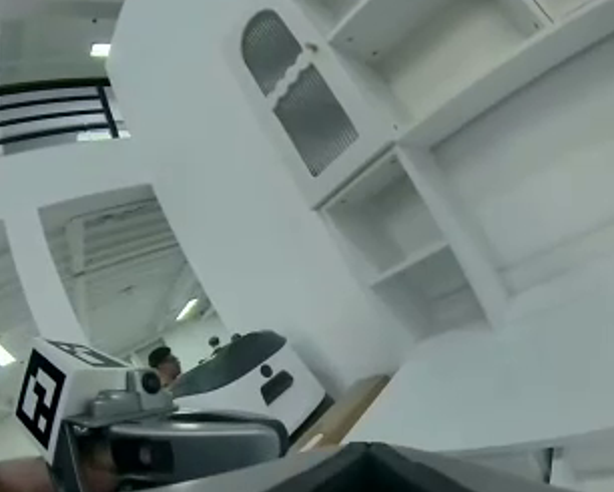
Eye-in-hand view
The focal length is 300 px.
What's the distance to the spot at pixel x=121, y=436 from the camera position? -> Maybe 15.0 centimeters.
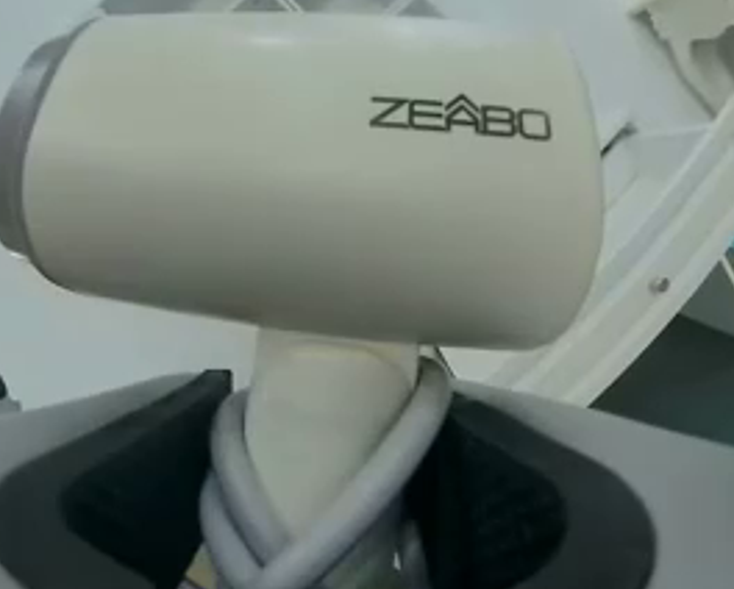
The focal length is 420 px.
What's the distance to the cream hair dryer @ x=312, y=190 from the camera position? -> Maybe 6.9 centimeters.
